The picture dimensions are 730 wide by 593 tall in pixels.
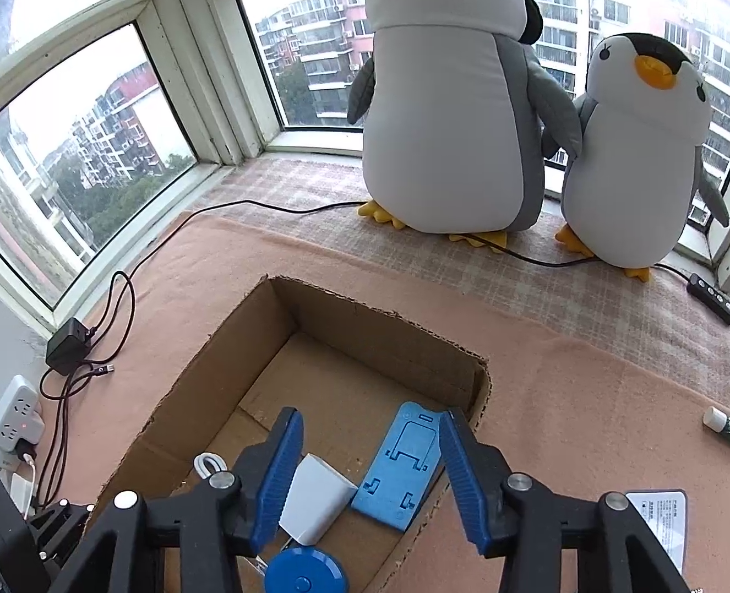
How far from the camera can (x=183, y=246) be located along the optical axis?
40.6 centimetres

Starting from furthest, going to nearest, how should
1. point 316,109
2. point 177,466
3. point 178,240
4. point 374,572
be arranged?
1. point 316,109
2. point 178,240
3. point 177,466
4. point 374,572

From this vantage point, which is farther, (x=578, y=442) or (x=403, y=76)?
(x=403, y=76)

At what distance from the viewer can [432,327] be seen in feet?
0.85

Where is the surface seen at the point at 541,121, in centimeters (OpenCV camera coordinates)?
(14.2, -14.6, 22.4)

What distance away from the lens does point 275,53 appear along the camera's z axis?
41.2 cm

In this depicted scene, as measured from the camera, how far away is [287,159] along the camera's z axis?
496 mm

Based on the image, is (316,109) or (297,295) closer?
(297,295)

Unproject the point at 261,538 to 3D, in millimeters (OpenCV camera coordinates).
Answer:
(-24, 54, 60)

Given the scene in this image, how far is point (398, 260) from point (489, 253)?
0.09m

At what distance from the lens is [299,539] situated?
15.3 centimetres

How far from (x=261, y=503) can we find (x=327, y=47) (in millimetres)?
499

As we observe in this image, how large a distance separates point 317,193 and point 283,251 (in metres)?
0.11

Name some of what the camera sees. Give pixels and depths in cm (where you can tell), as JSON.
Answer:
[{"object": "stand", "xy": [401, 469], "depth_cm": 18.3}, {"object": "charger", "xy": [316, 500], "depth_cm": 16.6}, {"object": "green tube", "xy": [728, 431]}, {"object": "white packet", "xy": [662, 525]}, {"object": "box", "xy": [192, 381], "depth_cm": 20.2}]

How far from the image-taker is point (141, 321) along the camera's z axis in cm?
33.4

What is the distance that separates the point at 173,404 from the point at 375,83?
0.30 m

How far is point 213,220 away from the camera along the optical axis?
0.43 m

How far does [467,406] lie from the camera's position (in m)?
0.20
